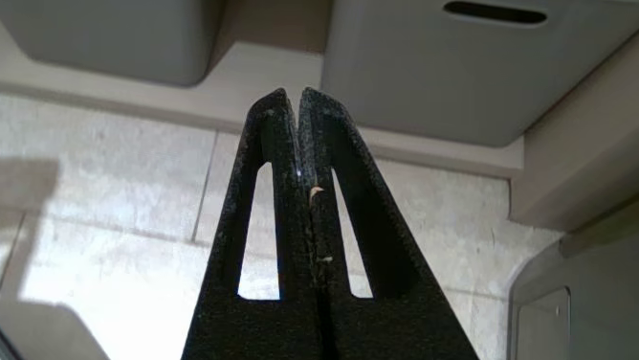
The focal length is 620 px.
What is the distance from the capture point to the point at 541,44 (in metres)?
0.54

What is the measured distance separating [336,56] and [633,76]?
25.4 cm

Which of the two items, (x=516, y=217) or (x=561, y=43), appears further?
(x=516, y=217)

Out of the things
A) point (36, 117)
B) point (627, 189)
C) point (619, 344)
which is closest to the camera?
point (619, 344)

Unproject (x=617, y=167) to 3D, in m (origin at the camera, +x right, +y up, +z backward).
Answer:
(0.265, 0.013, -0.594)

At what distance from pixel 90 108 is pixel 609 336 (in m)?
0.60

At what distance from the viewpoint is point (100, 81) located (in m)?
0.73

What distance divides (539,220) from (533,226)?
22mm

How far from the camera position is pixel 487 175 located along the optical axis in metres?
0.78

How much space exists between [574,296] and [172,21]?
44.6 cm

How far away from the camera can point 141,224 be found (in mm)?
716

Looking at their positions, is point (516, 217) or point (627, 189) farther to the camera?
point (516, 217)

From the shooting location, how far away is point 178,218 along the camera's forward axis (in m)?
0.72

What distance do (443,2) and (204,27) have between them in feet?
0.85

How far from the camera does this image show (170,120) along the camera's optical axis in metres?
0.76

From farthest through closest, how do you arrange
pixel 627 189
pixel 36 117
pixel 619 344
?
1. pixel 36 117
2. pixel 627 189
3. pixel 619 344

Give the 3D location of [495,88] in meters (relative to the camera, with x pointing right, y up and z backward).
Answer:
(0.168, 0.089, -0.616)

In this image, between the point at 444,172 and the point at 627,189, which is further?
the point at 444,172

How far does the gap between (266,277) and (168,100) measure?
238 mm

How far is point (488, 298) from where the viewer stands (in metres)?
0.74

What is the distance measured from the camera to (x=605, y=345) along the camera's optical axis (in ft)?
1.72

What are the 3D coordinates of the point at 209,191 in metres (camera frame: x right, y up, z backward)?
(-0.130, -0.013, -0.744)

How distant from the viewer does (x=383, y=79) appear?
0.62m
